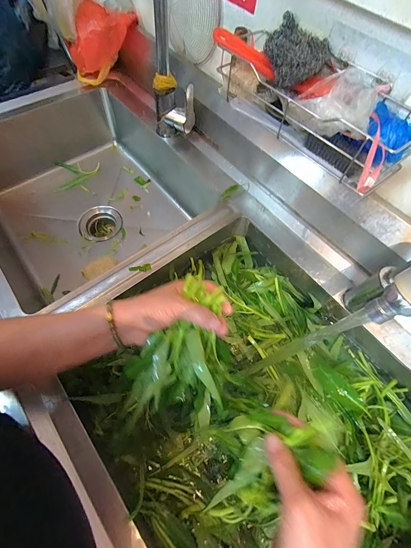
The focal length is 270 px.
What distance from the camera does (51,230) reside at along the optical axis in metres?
0.70

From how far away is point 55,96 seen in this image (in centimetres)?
65.2

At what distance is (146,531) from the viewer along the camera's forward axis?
1.160ft

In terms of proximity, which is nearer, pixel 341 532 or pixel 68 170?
pixel 341 532

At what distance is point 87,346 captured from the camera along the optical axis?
0.32m

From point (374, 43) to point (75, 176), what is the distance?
740 mm

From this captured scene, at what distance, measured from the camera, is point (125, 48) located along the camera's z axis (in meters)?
0.67

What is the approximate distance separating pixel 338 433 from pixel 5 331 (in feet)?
1.59

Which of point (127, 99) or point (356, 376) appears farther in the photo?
point (127, 99)

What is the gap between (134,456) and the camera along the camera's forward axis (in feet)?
1.30

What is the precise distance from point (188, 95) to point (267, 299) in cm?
43.0

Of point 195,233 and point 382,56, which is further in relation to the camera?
point 195,233

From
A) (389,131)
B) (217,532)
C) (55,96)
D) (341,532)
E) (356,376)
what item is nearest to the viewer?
(341,532)

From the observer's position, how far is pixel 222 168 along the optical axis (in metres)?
0.57

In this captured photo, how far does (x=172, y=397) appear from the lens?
338 millimetres

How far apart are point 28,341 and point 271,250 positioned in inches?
16.49

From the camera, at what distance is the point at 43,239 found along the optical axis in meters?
0.69

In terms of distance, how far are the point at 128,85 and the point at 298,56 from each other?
1.717ft

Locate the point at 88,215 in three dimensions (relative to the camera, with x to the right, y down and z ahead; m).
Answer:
(-0.324, -0.165, 0.733)

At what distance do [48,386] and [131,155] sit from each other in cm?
69.2

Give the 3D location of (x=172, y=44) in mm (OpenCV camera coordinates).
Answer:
(-68, -470, 527)

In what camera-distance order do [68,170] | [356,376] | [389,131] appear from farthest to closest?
[68,170], [356,376], [389,131]

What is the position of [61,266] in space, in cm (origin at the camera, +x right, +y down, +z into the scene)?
(-35.5, -2.0, 65.7)
